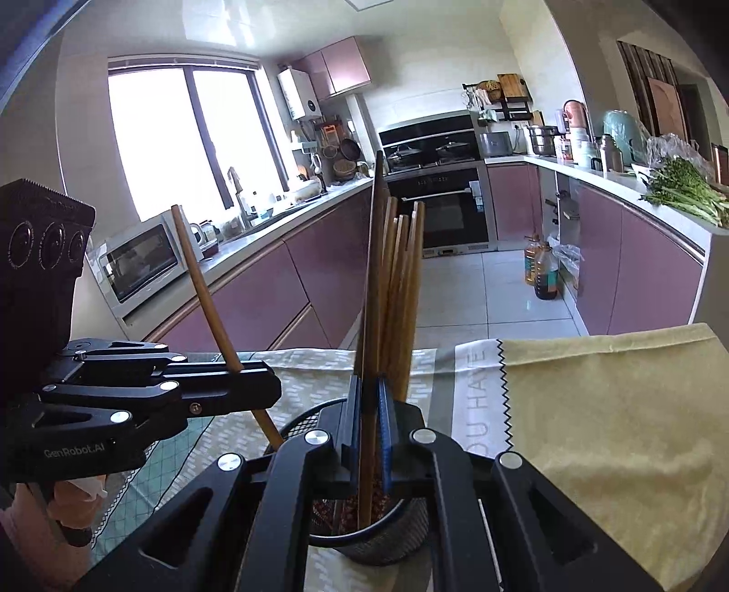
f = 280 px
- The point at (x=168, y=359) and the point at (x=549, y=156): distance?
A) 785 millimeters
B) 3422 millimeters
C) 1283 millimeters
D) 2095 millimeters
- D
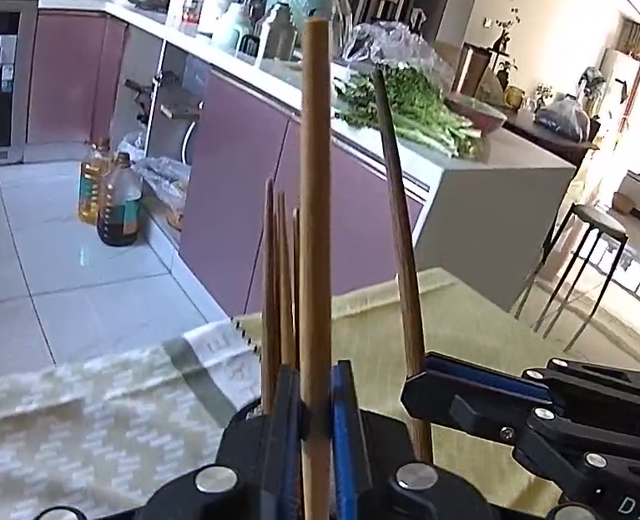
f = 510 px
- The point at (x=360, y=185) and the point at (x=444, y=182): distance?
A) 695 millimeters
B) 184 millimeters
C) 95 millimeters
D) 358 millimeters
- B
